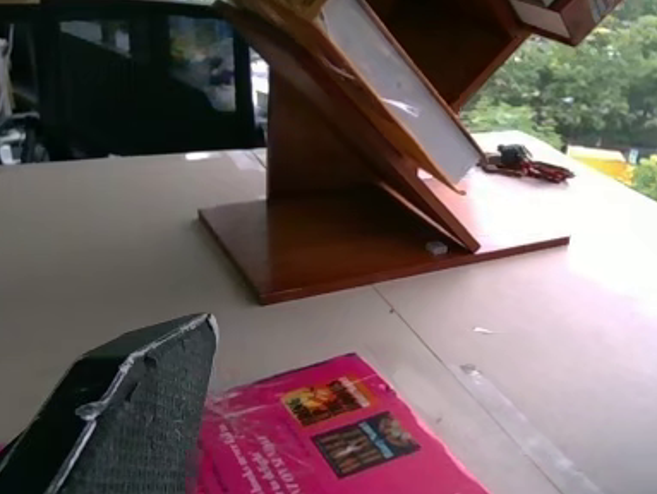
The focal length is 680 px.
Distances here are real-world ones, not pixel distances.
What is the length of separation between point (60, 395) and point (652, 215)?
707 millimetres

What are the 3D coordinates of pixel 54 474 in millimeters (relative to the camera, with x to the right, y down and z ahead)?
(-25, 21, 64)

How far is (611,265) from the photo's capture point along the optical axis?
56.2cm

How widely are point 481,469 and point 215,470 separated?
0.131 metres

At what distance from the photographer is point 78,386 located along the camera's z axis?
0.075m

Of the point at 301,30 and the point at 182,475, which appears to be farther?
the point at 301,30

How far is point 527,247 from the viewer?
0.570 meters

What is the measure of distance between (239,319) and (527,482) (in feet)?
0.730

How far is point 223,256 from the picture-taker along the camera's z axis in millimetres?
545

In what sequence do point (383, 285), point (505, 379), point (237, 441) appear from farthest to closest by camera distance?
point (383, 285)
point (505, 379)
point (237, 441)

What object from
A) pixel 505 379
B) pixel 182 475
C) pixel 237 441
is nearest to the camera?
pixel 182 475

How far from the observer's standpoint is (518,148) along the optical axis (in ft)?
2.539

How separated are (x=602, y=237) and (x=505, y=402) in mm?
301

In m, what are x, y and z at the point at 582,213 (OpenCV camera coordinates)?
(0.262, -0.034, 0.673)

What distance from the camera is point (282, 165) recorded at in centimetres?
61.8

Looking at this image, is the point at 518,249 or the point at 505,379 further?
the point at 518,249

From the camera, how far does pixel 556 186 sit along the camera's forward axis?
2.429 ft

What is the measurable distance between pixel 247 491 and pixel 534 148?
651 millimetres

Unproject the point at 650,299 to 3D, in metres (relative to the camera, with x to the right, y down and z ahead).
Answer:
(0.255, 0.042, 0.509)

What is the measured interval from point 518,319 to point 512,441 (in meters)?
0.138

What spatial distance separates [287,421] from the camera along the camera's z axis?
31.5 cm

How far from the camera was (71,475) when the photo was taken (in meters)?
0.064

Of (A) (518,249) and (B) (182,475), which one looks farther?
(A) (518,249)
